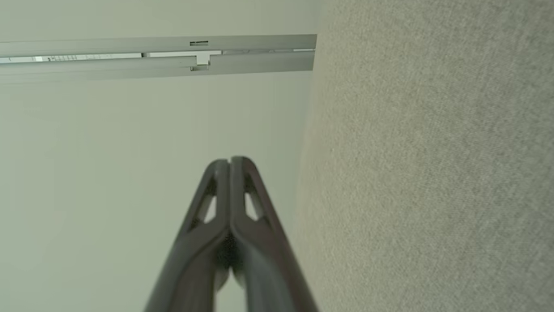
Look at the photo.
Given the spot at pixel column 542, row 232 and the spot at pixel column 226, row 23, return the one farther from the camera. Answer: The spot at pixel column 226, row 23.
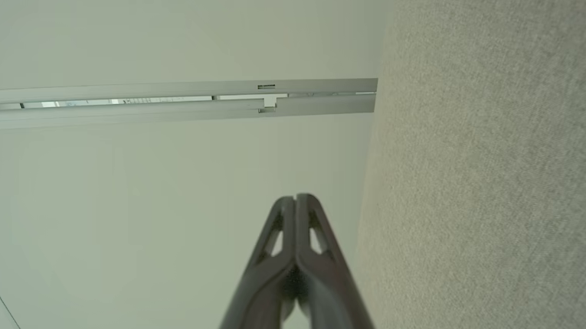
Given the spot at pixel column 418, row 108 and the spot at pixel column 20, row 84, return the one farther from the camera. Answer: The spot at pixel column 20, row 84.
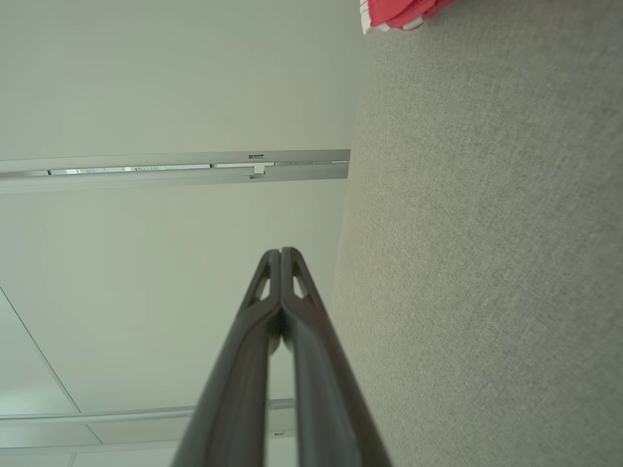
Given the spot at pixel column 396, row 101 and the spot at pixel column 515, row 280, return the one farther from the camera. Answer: The spot at pixel column 396, row 101.
